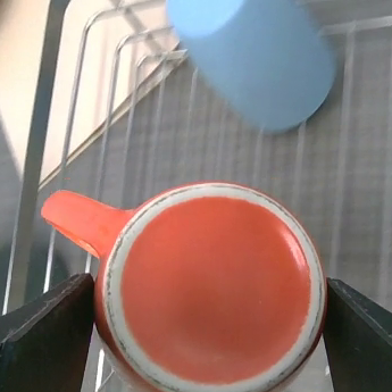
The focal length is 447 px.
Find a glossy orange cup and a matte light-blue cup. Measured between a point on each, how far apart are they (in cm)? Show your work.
Glossy orange cup: at (210, 291), depth ≈ 11.5 cm
Matte light-blue cup: at (250, 41), depth ≈ 22.5 cm
Difference across the image ≈ 11.4 cm
Depth difference = 22.5 - 11.5 = 11.0 cm
Straight-line distance = sqrt(difference across the image^2 + depth difference^2) = sqrt(11.4^2 + 11.0^2) = 15.8 cm
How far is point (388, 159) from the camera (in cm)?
30.0
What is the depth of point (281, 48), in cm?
23.6
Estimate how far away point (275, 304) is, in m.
0.114
